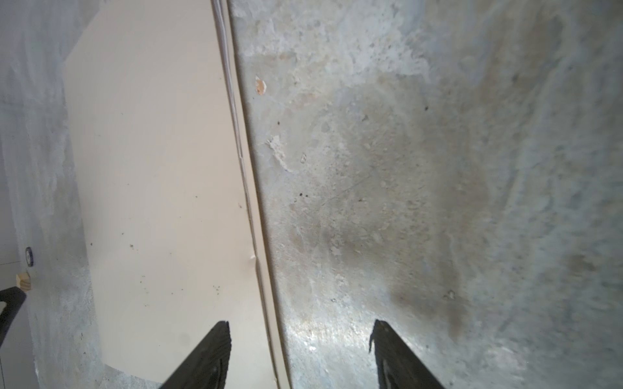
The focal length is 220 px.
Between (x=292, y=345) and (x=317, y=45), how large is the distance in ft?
0.555

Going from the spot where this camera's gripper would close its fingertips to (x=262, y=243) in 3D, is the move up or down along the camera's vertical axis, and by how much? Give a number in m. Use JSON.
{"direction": "up", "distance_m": 0.027}

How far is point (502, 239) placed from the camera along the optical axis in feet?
0.288

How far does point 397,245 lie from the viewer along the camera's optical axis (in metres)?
0.107

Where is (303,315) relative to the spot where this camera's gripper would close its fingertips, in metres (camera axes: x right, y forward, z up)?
(0.003, 0.043, -0.013)

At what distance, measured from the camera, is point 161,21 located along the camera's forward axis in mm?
183

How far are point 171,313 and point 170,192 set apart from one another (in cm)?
10.6

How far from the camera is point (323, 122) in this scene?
12.1 cm

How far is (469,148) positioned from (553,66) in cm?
3.4

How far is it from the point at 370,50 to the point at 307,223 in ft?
0.295

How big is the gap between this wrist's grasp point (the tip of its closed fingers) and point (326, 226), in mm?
53

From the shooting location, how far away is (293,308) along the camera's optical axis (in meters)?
0.140

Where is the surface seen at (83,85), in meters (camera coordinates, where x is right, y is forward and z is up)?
(-0.265, 0.267, 0.141)

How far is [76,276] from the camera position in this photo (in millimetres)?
328

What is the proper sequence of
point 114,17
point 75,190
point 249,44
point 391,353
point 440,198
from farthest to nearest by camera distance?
point 75,190 > point 114,17 > point 249,44 > point 440,198 > point 391,353

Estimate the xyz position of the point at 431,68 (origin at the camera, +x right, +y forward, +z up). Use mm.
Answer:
(57, 95, 57)

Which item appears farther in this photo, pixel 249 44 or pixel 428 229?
pixel 249 44

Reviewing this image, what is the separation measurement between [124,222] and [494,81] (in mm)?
312

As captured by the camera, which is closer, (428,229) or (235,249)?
(428,229)

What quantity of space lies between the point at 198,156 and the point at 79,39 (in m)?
0.255

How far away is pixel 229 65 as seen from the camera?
0.151m

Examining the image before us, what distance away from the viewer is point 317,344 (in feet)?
0.438

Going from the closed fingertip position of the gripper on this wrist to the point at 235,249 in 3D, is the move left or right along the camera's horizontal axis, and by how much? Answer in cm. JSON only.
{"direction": "left", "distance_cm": 4.7}

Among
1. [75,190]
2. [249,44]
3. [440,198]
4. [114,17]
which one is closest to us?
[440,198]

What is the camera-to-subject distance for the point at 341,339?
0.412 ft

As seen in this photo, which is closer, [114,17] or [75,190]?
[114,17]

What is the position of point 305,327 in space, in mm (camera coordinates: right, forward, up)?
(3, 137, -70)
